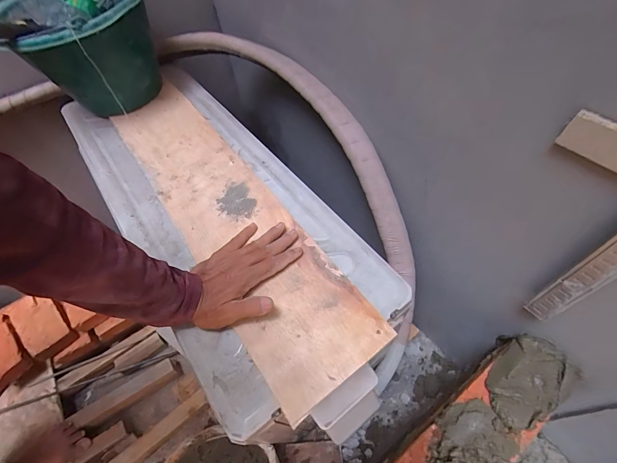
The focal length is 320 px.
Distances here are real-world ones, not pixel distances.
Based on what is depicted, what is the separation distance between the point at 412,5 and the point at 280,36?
16.36 inches

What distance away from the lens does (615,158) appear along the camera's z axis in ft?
1.044

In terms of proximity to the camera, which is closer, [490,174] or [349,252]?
[349,252]

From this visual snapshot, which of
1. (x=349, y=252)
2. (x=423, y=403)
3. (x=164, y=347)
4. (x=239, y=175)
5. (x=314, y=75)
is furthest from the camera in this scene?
(x=164, y=347)

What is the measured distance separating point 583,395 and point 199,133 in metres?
0.805

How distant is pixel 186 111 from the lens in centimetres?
63.1

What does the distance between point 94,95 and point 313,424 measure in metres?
0.853

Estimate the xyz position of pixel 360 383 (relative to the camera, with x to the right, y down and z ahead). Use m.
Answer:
(0.071, 0.206, 0.429)

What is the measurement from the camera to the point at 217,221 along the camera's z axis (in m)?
0.485

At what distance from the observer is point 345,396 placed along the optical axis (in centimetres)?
42.0

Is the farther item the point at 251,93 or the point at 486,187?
the point at 251,93

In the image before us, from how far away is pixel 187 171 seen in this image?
0.549 metres

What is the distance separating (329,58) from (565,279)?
500mm

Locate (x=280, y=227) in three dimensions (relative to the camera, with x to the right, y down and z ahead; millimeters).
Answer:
(-40, -6, 452)

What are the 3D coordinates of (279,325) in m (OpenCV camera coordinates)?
(-0.036, 0.115, 0.391)

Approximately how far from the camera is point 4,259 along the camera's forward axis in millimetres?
247

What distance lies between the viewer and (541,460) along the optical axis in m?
0.649

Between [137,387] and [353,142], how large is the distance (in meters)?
0.818

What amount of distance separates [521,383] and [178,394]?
776mm

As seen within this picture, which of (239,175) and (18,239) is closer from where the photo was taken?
(18,239)

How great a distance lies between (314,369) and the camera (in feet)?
1.175

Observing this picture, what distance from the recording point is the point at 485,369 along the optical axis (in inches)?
21.54

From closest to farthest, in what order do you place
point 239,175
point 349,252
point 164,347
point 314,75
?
point 349,252 < point 239,175 < point 314,75 < point 164,347
